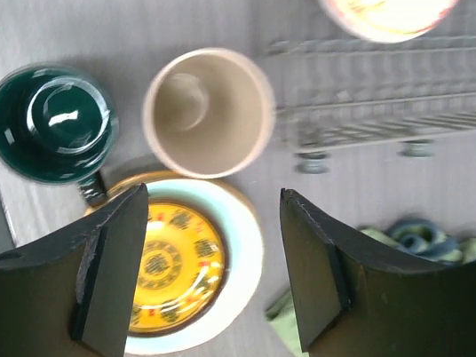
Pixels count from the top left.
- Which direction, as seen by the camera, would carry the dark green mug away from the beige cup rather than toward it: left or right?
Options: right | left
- left
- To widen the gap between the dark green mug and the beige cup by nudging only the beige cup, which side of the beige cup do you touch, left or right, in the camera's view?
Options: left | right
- left
